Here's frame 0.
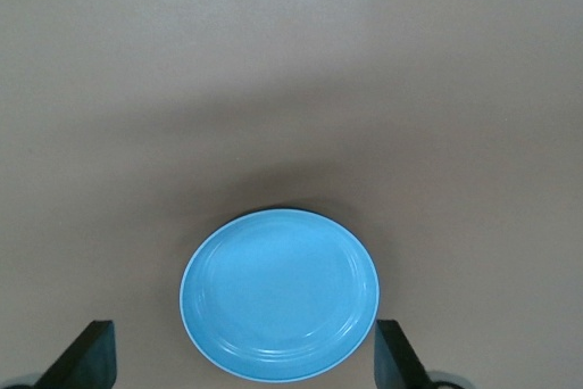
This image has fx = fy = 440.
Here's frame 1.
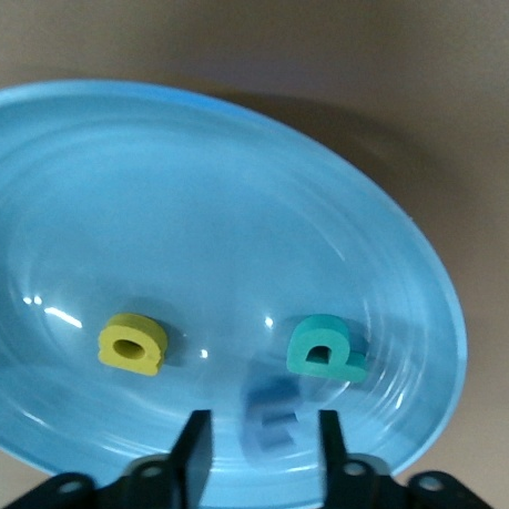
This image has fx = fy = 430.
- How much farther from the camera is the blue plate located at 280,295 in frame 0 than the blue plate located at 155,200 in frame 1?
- 323 millimetres
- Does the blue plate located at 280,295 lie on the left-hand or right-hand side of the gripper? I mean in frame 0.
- right
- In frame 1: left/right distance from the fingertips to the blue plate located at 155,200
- 31 millimetres left
